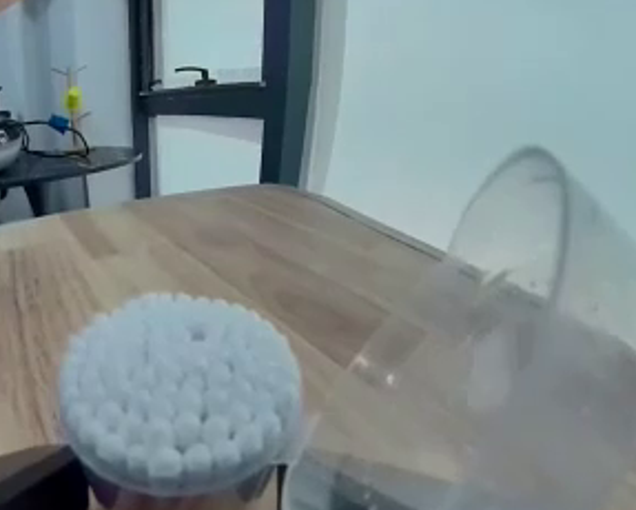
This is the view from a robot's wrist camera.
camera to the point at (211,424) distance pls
6.9 centimeters
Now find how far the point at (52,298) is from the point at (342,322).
20.2 centimeters
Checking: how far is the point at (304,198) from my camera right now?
51.3 centimeters
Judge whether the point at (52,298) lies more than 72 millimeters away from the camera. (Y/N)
Y
